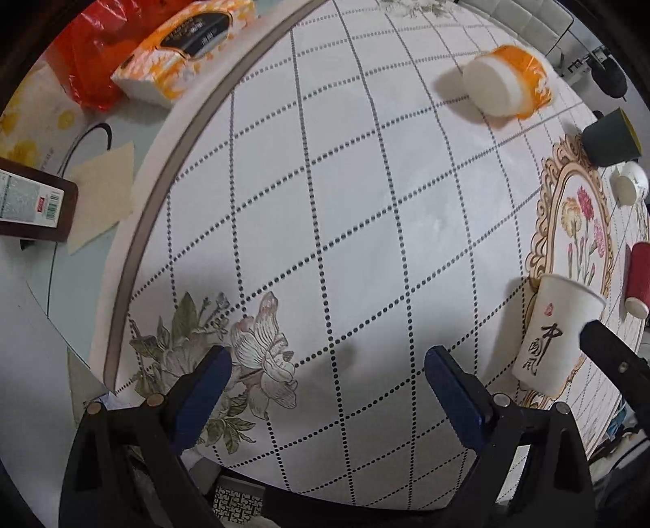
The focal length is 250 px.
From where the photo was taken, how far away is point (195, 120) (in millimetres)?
161

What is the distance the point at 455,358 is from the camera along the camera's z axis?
16.6cm

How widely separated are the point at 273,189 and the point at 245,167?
0.098 ft

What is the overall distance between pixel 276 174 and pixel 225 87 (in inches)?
4.35

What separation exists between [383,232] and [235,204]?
0.105 meters

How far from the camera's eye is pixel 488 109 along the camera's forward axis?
5.91 inches

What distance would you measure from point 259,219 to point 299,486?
229mm

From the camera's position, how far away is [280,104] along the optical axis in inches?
6.39

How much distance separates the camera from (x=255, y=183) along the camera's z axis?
0.163m

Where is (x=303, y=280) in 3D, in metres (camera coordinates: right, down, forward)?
(-0.015, 0.003, 0.164)

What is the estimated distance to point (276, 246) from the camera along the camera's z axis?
16.3 cm

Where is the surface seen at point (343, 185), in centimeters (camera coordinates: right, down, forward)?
(1.1, -6.2, 16.4)

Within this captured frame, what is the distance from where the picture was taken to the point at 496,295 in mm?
166

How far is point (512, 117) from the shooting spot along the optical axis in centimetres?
16.5
